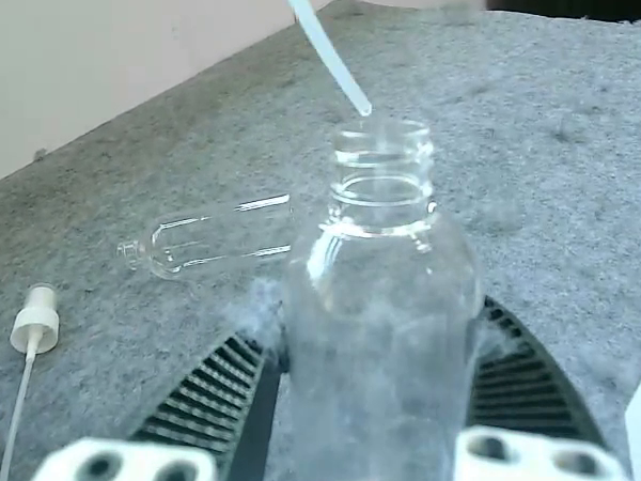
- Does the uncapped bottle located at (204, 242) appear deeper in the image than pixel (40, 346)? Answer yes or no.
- Yes.
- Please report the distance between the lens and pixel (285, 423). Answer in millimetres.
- Approximately 213 millimetres.
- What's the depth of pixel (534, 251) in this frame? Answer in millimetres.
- Approximately 280 millimetres.
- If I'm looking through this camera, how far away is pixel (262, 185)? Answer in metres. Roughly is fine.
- Approximately 0.37 metres.
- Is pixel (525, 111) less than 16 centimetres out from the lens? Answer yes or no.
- No.
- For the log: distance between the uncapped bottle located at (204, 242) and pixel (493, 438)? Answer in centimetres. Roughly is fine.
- Approximately 27 centimetres.
